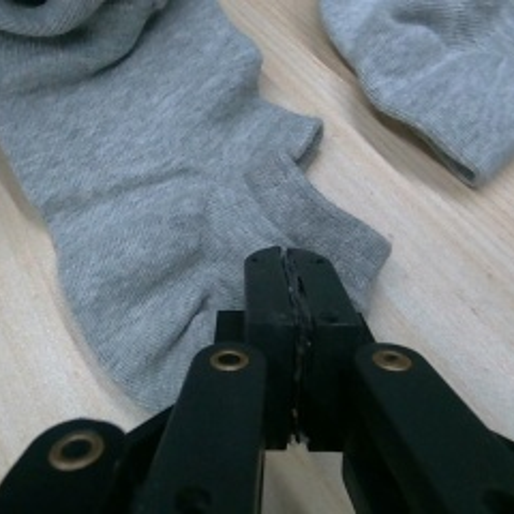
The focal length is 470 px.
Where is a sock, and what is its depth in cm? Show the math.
Pixel: (157, 159)
Endpoints: (45, 218), (268, 103)
Apparent span = √((268 − 45)² + (218 − 103)²) = 251 px
True span ≈ 7.4 cm
Distance = focal length × true span / apparent span = 470 × 7.4 / 251 = 13.9 cm
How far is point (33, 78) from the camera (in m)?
0.14
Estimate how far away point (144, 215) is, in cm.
11.9
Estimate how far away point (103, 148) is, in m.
0.14
